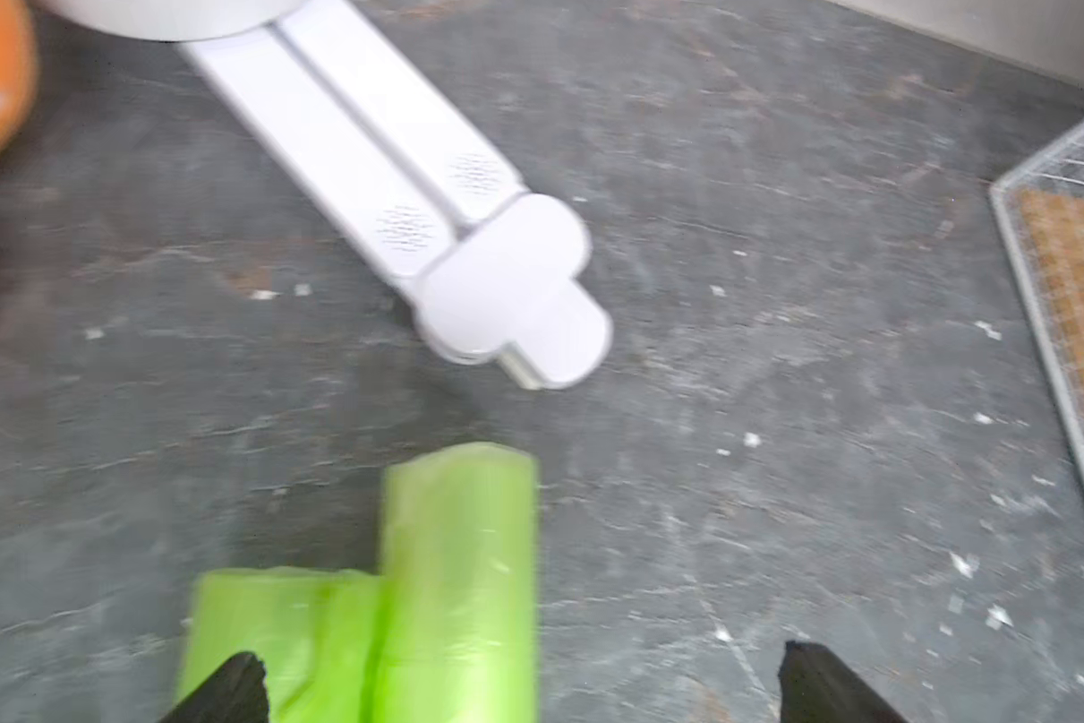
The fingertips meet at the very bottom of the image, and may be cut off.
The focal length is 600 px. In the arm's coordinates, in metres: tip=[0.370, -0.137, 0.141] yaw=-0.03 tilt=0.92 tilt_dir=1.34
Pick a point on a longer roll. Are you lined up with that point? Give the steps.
Longer roll: at (463, 629)
Spot straight below the gripper: (452, 671)
Error right in the picture: about 0.003 m
Error up in the picture: about 0.011 m
Picture right, in the arm's axes = (cos(yaw), sin(yaw)) = (cos(-0.03), sin(-0.03)) = (1.000, -0.030)
Picture up, in the arm's axes = (-sin(yaw), cos(yaw)) = (0.030, 1.000)
Move = error right * picture right + error up * picture up = 0.003 * (1.000, -0.030) + 0.011 * (0.030, 1.000) = (0.003, 0.011) m
Target = tip + move = (0.370, -0.137) + (0.003, 0.011) = (0.373, -0.126) m
Distance to move = sqrt(0.003^2 + 0.011^2) = 0.011 m
Lined up (within 0.02 m)? 0.011 < 0.02, so yes
